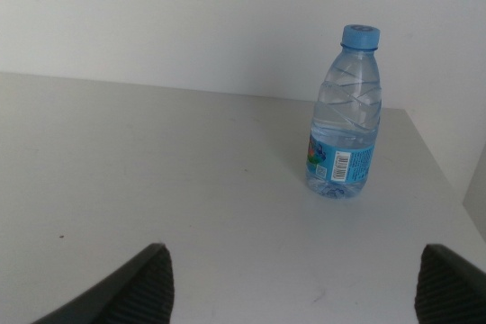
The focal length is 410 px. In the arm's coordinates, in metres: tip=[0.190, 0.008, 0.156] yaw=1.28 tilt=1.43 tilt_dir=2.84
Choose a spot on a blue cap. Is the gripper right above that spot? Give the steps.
Blue cap: pixel (361, 36)
Where the gripper would land: below the image
Gap right in the image ≈ 0.062 m
Gap up in the image ≈ 0.266 m
Image right, in the arm's axes = (cos(yaw), sin(yaw)) = (cos(1.28), sin(1.28)) = (0.287, 0.958)
Image up, in the arm's axes = (-sin(yaw), cos(yaw)) = (-0.958, 0.287)
Move = gap right × image right + gap up × image up = 0.062 × (0.287, 0.958) + 0.266 × (-0.958, 0.287) = (-0.237, 0.136) m
Goal = tip + move = (0.190, 0.008) + (-0.237, 0.136) = (-0.047, 0.144) m
Distance to move = √((-0.237)² + 0.136²) = 0.273 m
Lined up (within 0.02 m)? 0.273 ≥ 0.02, so no
